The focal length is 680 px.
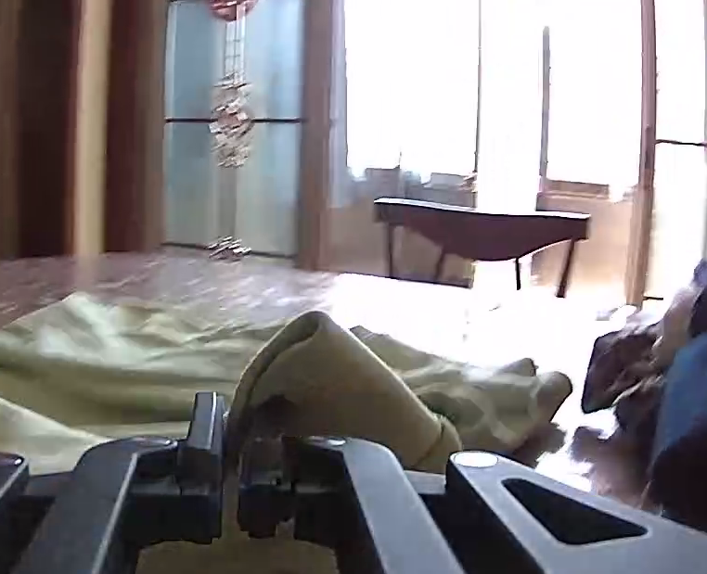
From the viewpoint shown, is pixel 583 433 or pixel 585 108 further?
pixel 585 108

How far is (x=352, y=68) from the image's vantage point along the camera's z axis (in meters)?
2.858

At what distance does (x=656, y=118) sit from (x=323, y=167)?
1365mm

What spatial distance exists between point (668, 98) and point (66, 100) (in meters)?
2.608

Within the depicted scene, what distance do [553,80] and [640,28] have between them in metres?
0.423

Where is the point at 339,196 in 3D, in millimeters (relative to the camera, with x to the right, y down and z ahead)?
(-57, -381, 2903)

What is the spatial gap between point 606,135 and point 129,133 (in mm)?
2178

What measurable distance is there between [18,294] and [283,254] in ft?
7.319

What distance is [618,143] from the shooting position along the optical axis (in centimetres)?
249.3

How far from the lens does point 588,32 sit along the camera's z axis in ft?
8.056

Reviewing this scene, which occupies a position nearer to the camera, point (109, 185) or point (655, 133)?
point (655, 133)

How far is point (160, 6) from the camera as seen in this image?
305.6 centimetres

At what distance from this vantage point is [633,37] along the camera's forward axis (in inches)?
92.68

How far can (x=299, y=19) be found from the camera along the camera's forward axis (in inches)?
113.32

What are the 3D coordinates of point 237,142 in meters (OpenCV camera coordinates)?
(-0.514, -0.654, 3.055)

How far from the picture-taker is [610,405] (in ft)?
1.635

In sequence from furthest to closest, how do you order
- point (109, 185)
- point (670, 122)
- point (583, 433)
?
point (109, 185)
point (670, 122)
point (583, 433)

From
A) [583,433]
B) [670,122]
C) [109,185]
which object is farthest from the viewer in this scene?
[109,185]

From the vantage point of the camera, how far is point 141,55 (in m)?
3.114

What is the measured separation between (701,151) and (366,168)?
4.570 feet

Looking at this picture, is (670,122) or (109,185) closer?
(670,122)

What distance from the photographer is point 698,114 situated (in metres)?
2.271

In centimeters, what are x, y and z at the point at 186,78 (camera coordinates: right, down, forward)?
(-78.1, -99.6, 312.8)
